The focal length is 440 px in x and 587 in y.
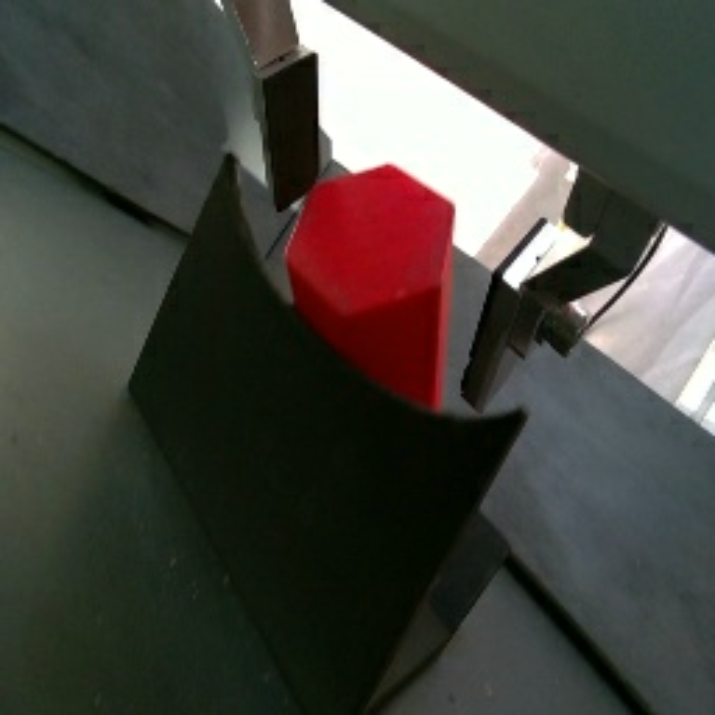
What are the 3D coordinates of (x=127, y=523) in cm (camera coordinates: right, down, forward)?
(-5.8, 3.2, 11.4)

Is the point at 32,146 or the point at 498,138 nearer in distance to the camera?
the point at 32,146

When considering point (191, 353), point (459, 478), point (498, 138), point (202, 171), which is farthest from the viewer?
point (498, 138)

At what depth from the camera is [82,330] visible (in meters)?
0.171

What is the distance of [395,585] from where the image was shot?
3.91 inches

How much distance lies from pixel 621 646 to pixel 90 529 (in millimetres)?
293

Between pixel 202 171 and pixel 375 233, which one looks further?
pixel 202 171

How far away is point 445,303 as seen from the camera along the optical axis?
0.126m

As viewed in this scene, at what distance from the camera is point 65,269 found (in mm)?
200

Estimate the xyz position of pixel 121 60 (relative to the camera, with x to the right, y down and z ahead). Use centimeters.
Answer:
(-18.1, -18.0, 34.5)

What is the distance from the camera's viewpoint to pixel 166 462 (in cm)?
14.4

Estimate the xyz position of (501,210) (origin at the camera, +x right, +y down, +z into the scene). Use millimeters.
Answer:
(199, -147, 571)

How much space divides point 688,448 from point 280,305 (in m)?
0.367

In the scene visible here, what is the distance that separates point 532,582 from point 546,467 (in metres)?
0.072

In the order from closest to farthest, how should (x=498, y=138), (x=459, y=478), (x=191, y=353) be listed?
(x=459, y=478)
(x=191, y=353)
(x=498, y=138)

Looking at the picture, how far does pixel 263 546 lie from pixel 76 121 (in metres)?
0.305

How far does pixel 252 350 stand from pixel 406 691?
0.092 m

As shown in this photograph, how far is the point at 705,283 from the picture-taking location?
1.482 ft

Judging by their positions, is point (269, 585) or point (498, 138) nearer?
point (269, 585)

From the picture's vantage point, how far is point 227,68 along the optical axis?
1.467ft

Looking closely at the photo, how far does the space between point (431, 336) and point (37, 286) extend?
157 millimetres

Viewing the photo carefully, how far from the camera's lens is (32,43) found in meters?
0.290

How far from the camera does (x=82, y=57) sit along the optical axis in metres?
0.318
